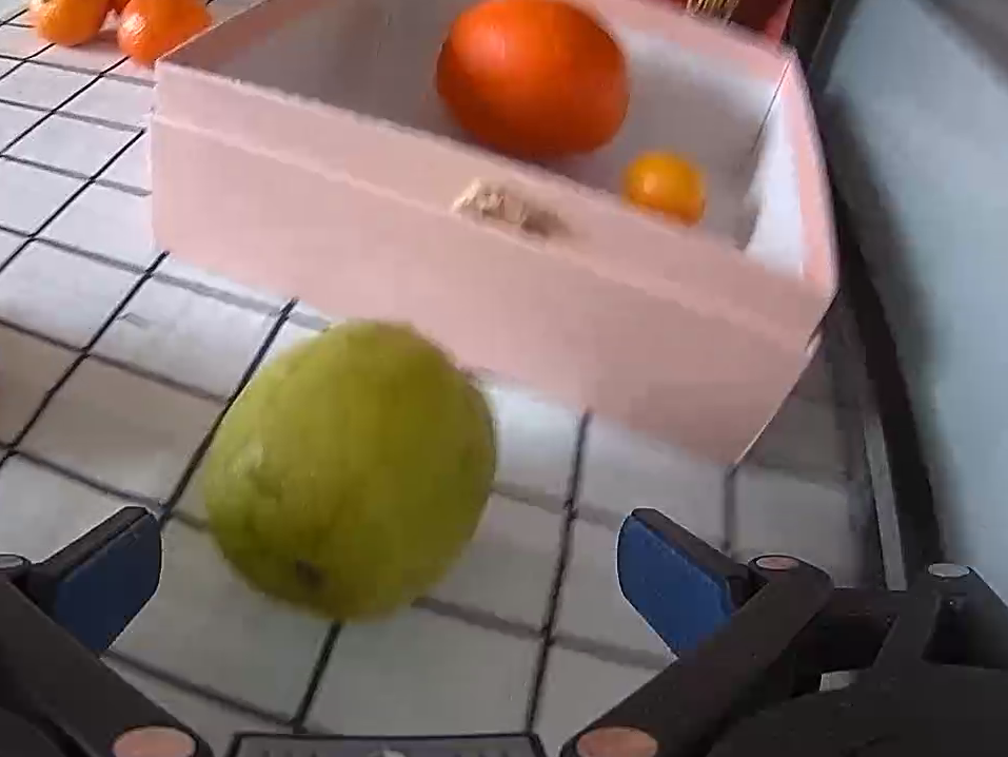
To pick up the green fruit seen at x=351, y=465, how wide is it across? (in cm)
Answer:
5.2 cm
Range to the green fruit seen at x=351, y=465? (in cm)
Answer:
13.7 cm
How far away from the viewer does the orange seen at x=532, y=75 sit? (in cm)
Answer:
28.3 cm
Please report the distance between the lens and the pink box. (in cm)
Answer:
20.7 cm
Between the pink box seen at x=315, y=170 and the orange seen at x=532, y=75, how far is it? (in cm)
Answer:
11.8 cm
